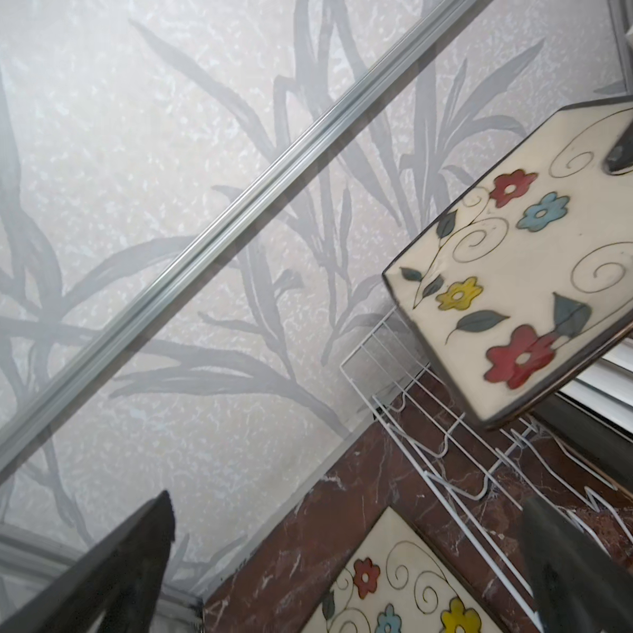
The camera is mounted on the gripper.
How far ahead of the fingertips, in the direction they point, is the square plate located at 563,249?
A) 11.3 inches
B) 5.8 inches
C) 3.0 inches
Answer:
B
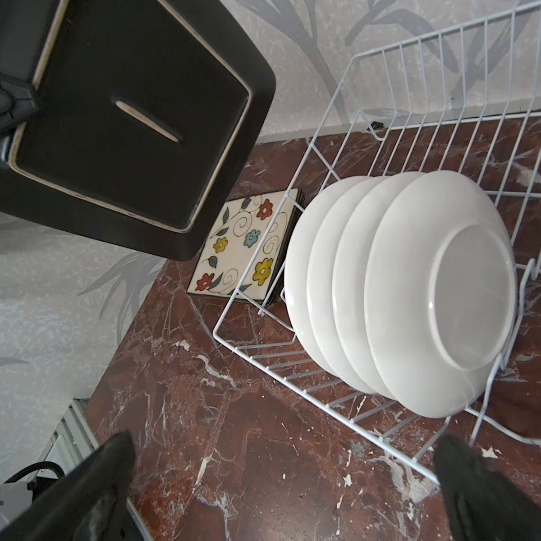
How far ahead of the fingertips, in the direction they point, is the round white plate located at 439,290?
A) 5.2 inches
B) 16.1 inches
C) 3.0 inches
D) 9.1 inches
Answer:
A
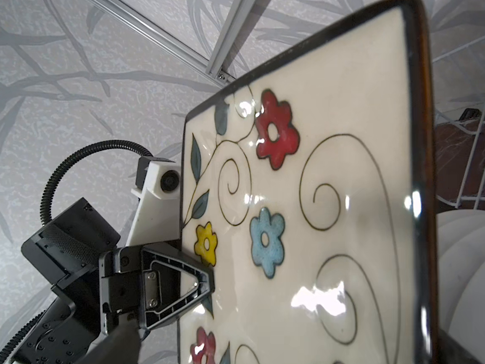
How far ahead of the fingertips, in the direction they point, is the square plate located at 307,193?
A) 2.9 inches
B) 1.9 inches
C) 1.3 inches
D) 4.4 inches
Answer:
B
